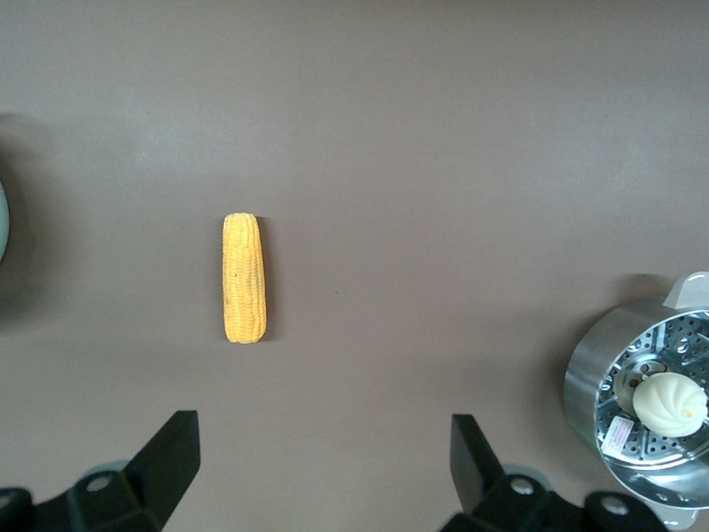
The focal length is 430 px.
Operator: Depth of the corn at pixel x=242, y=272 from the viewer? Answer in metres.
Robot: Roughly 0.493 m.
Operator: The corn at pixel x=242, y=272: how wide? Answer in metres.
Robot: Roughly 0.045 m.
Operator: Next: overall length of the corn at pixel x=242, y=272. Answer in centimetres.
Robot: Roughly 15.4 cm.
